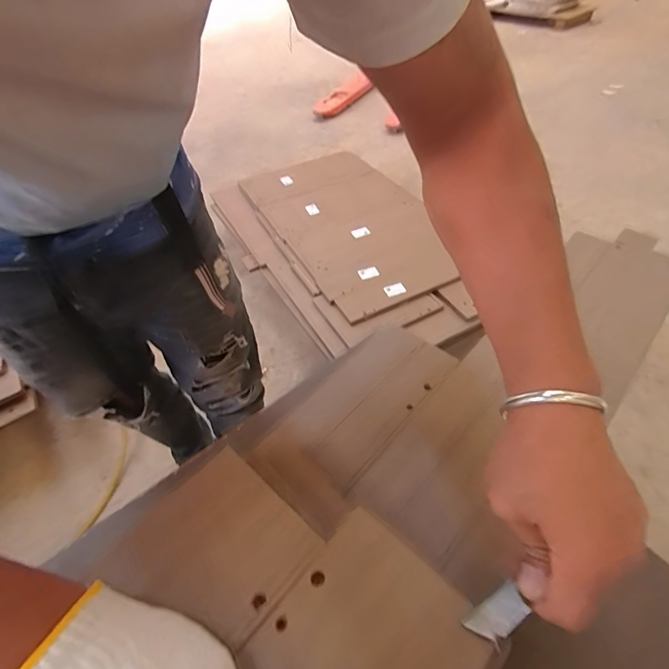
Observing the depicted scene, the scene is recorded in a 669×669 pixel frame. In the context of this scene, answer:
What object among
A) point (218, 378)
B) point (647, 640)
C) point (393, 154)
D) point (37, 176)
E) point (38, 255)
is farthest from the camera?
point (393, 154)

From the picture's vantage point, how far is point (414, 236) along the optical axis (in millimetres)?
1378

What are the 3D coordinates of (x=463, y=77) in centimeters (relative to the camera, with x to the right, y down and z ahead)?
(9.0, -17.9, 27.5)

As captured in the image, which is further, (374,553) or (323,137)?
(323,137)

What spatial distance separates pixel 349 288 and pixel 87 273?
0.793 metres

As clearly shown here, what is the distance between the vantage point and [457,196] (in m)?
0.309

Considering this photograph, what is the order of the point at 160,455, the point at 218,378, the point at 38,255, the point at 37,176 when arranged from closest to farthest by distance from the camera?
1. the point at 37,176
2. the point at 38,255
3. the point at 218,378
4. the point at 160,455

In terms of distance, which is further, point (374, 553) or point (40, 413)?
point (40, 413)

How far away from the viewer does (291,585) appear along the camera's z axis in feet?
0.838

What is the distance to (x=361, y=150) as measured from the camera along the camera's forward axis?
88.17 inches

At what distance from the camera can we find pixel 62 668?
7.26 inches

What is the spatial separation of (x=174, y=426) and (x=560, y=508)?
2.741 ft

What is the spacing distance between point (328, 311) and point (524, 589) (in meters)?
0.967

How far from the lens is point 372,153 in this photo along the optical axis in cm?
223.9

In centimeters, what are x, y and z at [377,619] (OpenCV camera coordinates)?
(2.6, 17.3, 24.0)

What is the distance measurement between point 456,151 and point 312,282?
96.6 cm

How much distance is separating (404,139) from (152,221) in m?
1.991

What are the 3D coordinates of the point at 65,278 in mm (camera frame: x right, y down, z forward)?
(-327, -68, 481)

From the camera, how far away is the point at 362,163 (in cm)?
176.8

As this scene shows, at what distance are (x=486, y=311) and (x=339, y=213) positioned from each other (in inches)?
50.15

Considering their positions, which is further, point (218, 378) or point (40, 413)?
point (40, 413)

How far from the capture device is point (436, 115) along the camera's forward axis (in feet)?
0.997

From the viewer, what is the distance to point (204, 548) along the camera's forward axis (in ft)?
0.878
